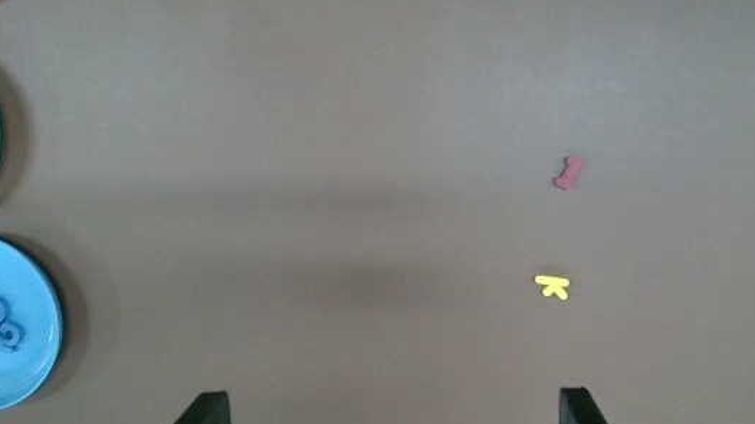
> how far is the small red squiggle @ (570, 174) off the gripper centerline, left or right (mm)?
That's 151 millimetres to the right.
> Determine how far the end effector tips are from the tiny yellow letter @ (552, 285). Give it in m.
Something like 0.427 metres.
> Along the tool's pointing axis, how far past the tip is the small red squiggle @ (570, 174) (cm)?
40.0 centimetres in the pointing direction.
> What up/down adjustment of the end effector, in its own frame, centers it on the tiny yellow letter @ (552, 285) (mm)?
You'd move 79 millimetres down.
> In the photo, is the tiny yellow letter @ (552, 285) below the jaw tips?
No.
